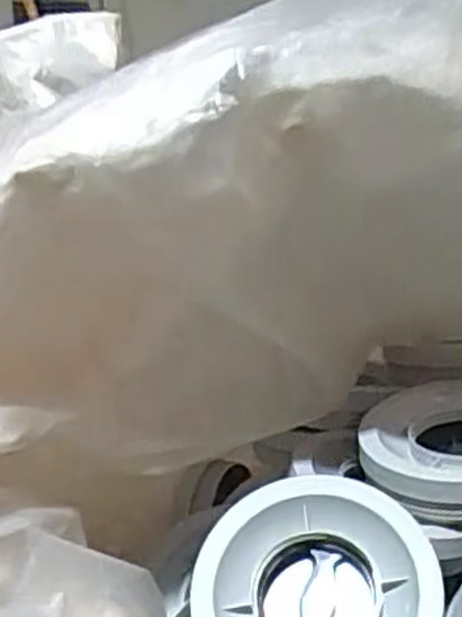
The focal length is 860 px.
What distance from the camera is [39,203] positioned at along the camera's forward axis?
15.83 inches

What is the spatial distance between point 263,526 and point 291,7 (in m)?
0.266

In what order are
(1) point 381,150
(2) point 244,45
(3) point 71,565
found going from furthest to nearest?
(3) point 71,565, (1) point 381,150, (2) point 244,45

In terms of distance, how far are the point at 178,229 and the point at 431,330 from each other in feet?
0.791

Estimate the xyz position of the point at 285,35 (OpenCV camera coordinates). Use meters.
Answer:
(0.024, -0.116, 0.382)

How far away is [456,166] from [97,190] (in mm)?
183

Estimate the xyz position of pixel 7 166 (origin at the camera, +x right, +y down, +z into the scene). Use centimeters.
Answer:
(-10.0, -6.3, 40.4)

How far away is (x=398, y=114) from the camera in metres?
0.413

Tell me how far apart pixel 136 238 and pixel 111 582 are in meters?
0.209

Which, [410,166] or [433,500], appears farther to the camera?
[433,500]

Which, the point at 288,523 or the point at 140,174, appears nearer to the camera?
the point at 140,174

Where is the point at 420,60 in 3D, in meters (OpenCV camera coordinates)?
(0.086, -0.111, 0.398)

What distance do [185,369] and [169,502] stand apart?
0.605 feet

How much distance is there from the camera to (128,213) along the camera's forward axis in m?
0.413

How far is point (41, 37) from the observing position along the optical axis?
147.0 centimetres

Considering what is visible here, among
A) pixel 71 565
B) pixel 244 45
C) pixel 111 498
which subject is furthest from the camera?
pixel 111 498

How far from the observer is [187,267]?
476mm

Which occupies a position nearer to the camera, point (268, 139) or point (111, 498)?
point (268, 139)

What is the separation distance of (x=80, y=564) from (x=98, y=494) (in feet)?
0.490

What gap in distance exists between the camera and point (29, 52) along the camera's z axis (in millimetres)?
1509

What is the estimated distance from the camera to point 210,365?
51.0 centimetres

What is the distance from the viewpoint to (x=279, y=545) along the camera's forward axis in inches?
18.43

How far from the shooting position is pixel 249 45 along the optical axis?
39.0cm
